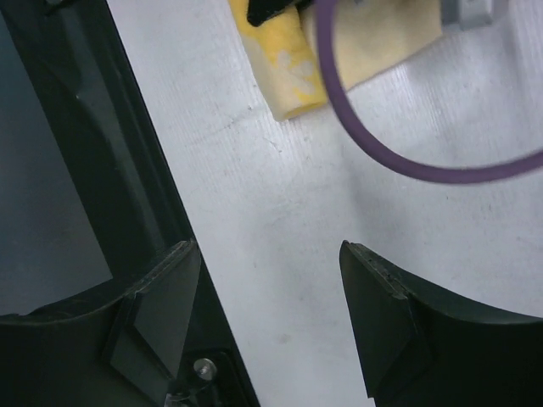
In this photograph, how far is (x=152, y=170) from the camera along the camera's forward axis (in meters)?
0.36

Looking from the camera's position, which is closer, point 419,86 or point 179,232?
point 419,86

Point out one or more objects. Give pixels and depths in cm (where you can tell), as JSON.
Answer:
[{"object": "dark rail", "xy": [111, 170], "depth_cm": 38.0}, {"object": "purple cable", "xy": [382, 156]}, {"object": "towel", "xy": [295, 83], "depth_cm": 25.8}]

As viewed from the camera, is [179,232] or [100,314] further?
[179,232]

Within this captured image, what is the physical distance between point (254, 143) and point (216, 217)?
8.8cm

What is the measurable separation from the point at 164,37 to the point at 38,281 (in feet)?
1.25

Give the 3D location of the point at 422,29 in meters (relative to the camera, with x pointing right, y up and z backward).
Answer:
(0.117, 0.133, -0.254)

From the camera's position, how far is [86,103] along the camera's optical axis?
1.214ft

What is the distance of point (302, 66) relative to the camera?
0.845 feet

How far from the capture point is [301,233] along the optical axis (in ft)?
1.06

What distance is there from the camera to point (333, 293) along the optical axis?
0.33 metres

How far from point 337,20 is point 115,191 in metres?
0.29

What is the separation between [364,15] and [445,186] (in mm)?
154

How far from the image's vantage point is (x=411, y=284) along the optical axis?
0.09 meters

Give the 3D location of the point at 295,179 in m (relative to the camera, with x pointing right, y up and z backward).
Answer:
(0.024, 0.022, -0.314)

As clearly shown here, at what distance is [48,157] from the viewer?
1.331ft

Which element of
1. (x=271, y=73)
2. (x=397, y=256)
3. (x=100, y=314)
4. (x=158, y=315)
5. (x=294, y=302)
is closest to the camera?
(x=100, y=314)

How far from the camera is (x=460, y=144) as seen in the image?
0.27 metres
